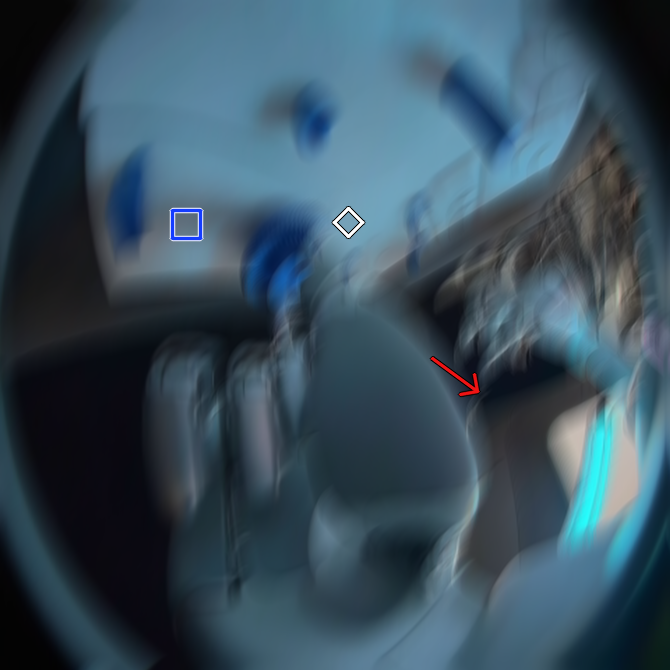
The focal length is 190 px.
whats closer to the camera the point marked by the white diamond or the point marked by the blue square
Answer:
point marked by the blue square
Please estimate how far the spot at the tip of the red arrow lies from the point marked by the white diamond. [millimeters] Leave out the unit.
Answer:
3077
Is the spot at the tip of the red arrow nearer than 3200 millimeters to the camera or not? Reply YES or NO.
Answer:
YES
